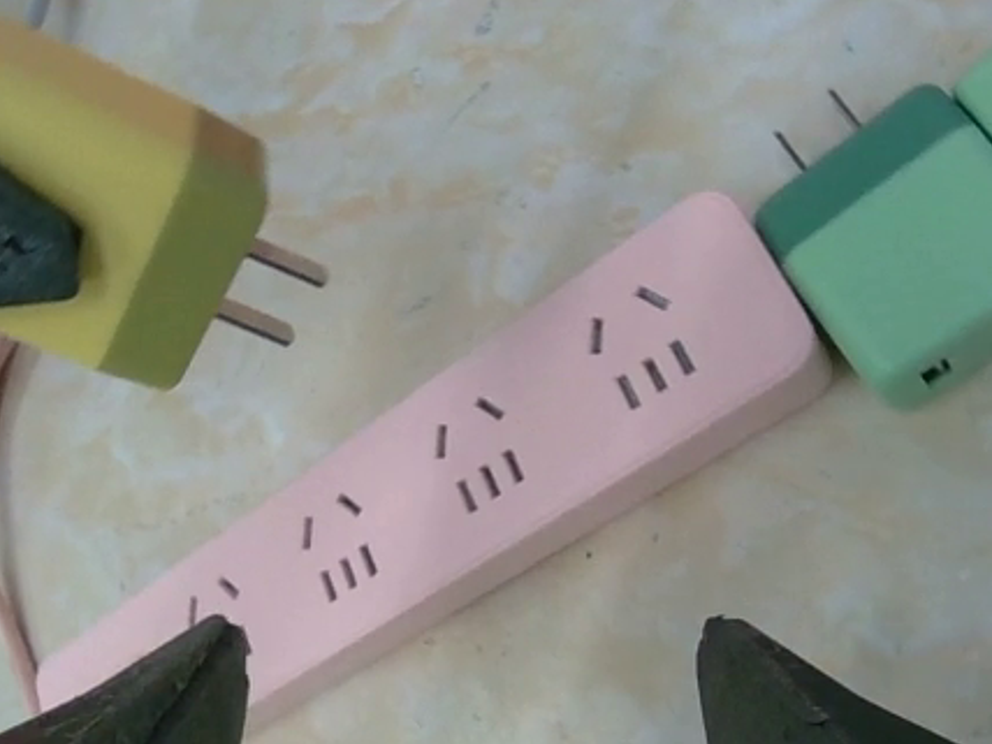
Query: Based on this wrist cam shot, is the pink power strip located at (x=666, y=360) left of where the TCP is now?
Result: no
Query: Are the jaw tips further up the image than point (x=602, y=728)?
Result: yes
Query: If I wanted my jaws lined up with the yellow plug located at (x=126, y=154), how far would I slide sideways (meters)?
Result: 0.048 meters to the left
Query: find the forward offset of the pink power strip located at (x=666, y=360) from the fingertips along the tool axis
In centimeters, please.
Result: ~6.7 centimeters
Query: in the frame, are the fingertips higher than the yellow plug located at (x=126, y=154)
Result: no
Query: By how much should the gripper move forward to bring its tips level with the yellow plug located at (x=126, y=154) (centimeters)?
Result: ~4.5 centimeters
